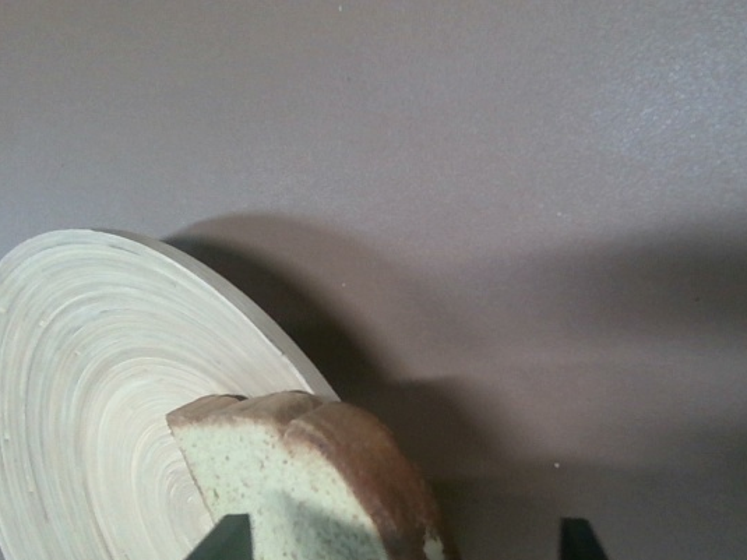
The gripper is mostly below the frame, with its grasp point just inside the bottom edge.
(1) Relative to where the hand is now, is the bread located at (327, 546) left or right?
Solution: left
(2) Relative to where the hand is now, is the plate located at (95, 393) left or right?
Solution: left
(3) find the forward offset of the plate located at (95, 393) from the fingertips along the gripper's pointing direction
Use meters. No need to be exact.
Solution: 0.12
